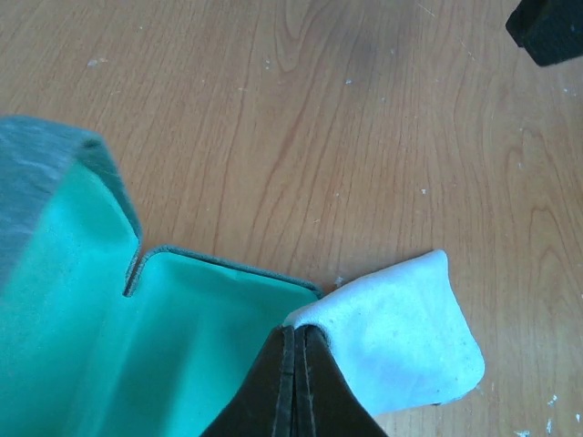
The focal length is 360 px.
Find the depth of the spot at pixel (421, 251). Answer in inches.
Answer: Approx. 7.1 inches.
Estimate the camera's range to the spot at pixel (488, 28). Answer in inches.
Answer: Approx. 10.8 inches.
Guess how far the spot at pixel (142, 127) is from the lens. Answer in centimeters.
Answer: Approx. 15.3 centimeters.
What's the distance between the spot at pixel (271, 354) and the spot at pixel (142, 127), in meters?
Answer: Approx. 0.119 meters.
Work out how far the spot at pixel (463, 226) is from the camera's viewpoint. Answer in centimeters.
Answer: Approx. 19.5 centimeters.
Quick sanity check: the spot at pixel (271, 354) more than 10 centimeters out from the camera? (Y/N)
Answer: N.
